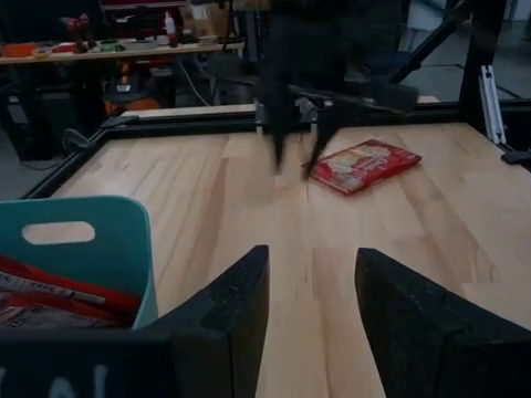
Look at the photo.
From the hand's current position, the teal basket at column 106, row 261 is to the left.
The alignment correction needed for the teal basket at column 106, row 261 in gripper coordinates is 7 inches to the left and 4 inches down.
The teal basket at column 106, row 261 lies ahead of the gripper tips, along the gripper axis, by 7 inches.
